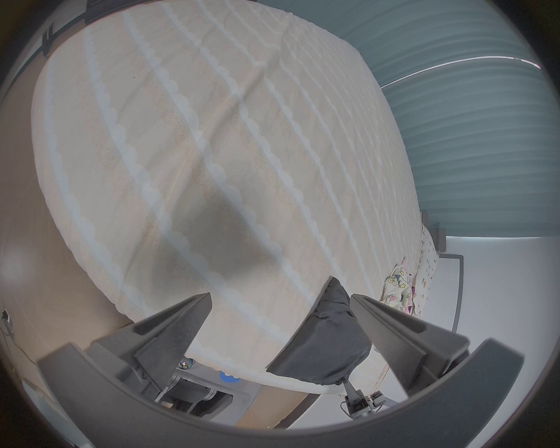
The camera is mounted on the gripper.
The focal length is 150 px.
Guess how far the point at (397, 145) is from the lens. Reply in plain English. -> 64.8 cm from the camera.
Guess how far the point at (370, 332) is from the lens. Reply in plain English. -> 6.5 cm from the camera.
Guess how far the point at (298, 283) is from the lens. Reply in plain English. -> 21.7 cm from the camera.
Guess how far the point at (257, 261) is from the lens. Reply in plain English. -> 18.0 cm from the camera.
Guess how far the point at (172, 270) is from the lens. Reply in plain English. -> 12.6 cm from the camera.
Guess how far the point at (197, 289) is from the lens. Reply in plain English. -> 14.0 cm from the camera.
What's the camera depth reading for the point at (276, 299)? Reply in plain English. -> Maybe 19.4 cm.
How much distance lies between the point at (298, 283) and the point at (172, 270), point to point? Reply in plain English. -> Roughly 16.7 cm.
